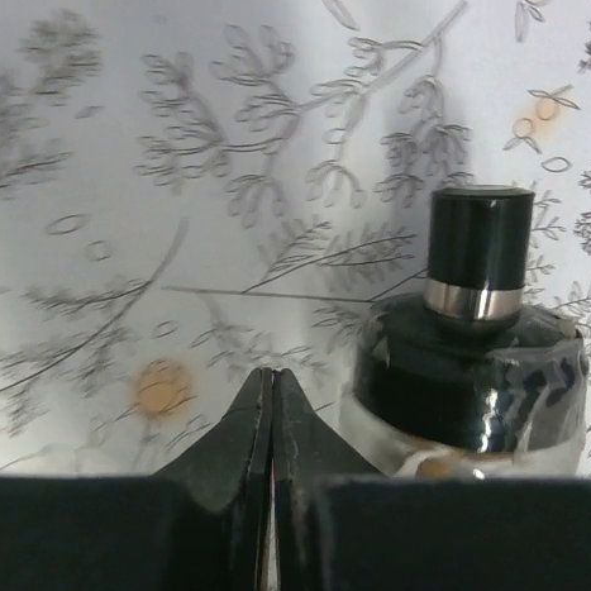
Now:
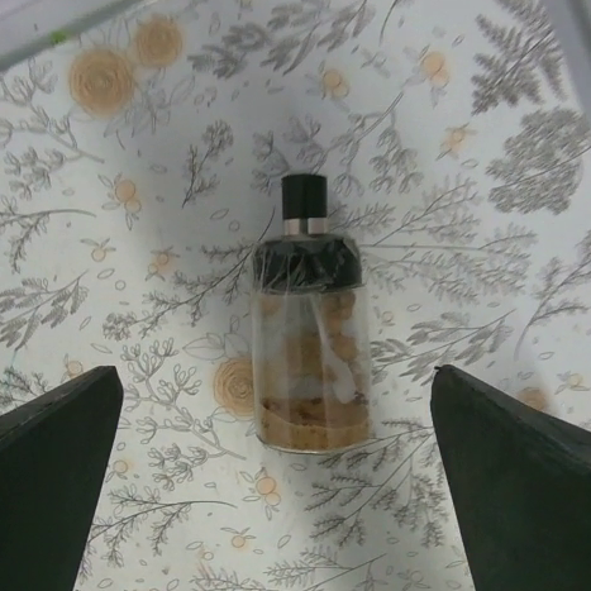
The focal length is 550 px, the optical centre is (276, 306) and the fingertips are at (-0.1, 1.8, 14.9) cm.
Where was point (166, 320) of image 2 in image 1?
out of view
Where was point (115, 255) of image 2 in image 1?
out of view
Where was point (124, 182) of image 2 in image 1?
out of view
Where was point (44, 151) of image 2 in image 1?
out of view
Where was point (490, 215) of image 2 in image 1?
[572, 257]
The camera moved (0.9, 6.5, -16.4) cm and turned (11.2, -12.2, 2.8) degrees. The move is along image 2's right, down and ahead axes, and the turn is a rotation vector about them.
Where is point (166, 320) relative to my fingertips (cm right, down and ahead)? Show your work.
Same point in image 1: out of view, so can't triangulate
Depth ≈ 33.8 cm
Right of the camera = (x - centre x) · depth / focal length = (166 - 276) · 33.8 / 550 = -6.8 cm
Down from the camera = (y - centre y) · depth / focal length = (320 - 306) · 33.8 / 550 = 0.9 cm
Offset = (right, down, depth) - fingertips = (-6.8, 0.9, 33.8) - (-0.1, 1.8, 14.9) = (-6.7, -0.9, 18.9) cm
Would closing now pinch that exact spot? no
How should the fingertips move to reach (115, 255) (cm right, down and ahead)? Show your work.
Same point in image 1: out of view, so can't triangulate
Depth ≈ 33.5 cm
Right of the camera = (x - centre x) · depth / focal length = (115 - 276) · 33.5 / 550 = -9.8 cm
Down from the camera = (y - centre y) · depth / focal length = (255 - 306) · 33.5 / 550 = -3.1 cm
Offset = (right, down, depth) - fingertips = (-9.8, -3.1, 33.5) - (-0.1, 1.8, 14.9) = (-9.7, -4.9, 18.6) cm
Would closing now pinch that exact spot? no
